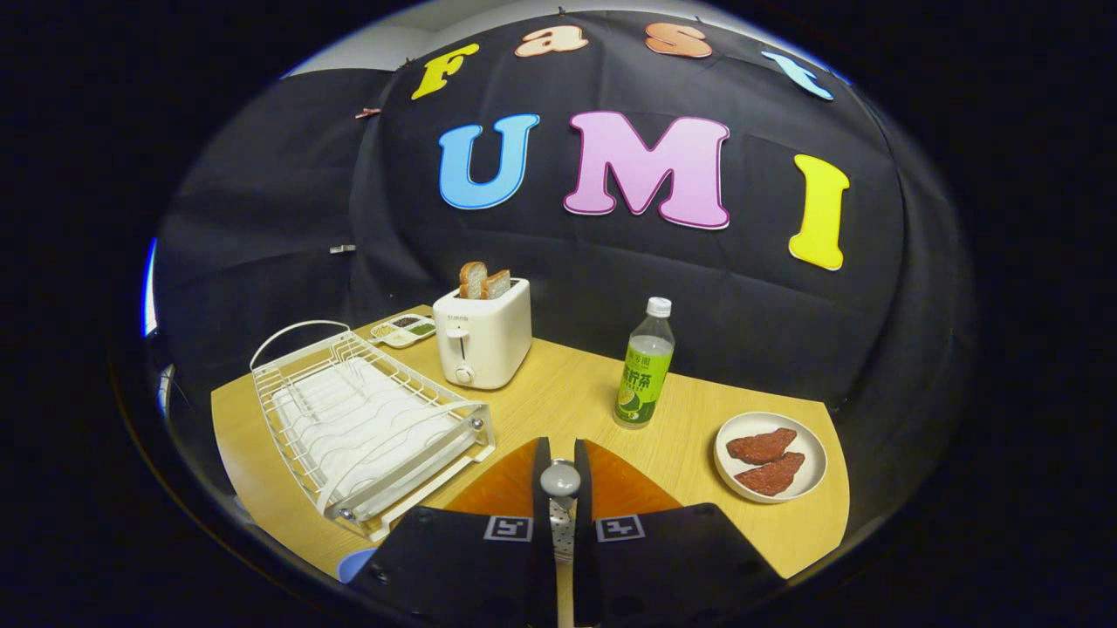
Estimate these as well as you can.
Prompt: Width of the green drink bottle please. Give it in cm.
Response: Around 6.1 centimeters.

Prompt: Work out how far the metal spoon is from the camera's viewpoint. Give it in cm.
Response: Around 9.5 centimeters.

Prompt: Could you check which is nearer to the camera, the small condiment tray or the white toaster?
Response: The white toaster.

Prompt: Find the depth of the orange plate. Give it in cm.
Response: Around 8.9 centimeters.

